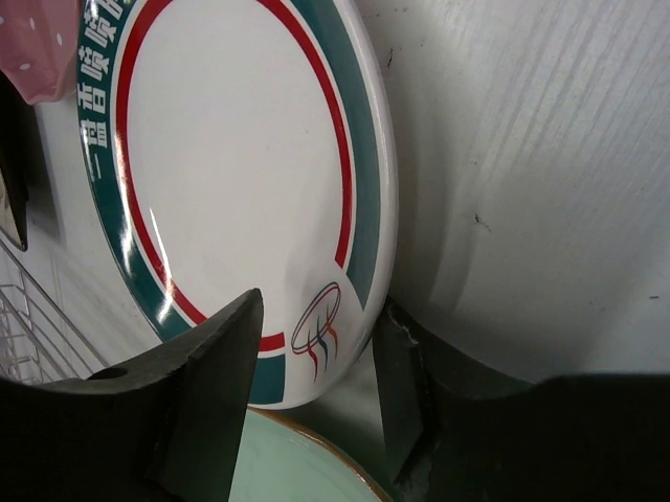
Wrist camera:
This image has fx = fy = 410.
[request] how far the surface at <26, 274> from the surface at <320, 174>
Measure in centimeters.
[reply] The distance of the surface at <26, 274> from the surface at <320, 174> is about 48.3 centimeters.
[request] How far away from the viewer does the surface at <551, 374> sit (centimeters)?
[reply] The camera is separated from the surface at <551, 374> by 11.7 centimeters.
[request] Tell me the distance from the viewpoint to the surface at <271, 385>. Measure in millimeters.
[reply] The surface at <271, 385> appears at a camera distance of 169 millimeters.
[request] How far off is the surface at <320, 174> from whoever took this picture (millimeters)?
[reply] The surface at <320, 174> is at a depth of 139 millimeters.
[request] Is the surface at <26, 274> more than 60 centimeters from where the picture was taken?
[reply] no
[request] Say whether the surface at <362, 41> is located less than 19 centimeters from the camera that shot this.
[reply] yes
